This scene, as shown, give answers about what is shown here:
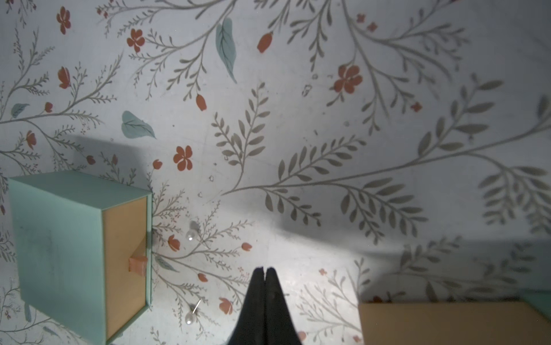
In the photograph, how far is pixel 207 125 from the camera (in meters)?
0.122

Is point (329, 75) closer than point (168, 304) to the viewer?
Yes

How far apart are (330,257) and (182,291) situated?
0.114m

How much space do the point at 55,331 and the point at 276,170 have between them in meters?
0.305

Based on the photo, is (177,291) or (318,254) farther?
(177,291)

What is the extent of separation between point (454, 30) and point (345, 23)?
0.145 feet

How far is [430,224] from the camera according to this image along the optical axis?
0.093 metres

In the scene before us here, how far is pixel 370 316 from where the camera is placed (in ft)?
0.316

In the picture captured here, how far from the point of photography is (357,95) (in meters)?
0.095

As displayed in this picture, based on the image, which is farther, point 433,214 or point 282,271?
point 282,271

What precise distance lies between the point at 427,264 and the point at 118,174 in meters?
0.207

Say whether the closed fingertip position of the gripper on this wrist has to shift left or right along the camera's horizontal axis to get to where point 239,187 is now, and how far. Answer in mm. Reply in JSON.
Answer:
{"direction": "left", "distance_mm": 18}

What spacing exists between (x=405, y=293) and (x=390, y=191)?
51mm

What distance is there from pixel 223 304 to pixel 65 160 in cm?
17.6

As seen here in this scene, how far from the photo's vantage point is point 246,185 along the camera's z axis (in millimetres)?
119

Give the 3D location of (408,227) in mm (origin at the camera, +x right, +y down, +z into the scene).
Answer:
(70, 27, 96)

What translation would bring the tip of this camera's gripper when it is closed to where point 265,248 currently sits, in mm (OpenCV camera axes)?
(-2, -5, 25)

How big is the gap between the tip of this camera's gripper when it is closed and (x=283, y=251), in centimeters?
2.4

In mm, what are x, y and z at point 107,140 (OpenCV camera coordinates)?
(-124, -20, 149)

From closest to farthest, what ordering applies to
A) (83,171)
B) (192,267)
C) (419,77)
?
(419,77)
(192,267)
(83,171)

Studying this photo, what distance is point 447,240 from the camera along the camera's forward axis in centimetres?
9.1

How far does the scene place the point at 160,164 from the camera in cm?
13.7

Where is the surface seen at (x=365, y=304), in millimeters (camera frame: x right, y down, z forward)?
(53, 68, 104)

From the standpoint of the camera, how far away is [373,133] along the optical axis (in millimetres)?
95

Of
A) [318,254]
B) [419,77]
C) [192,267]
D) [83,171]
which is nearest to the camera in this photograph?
[419,77]

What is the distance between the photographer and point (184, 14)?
0.116m

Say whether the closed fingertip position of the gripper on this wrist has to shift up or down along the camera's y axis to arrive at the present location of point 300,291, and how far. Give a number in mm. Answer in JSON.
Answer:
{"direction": "down", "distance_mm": 19}
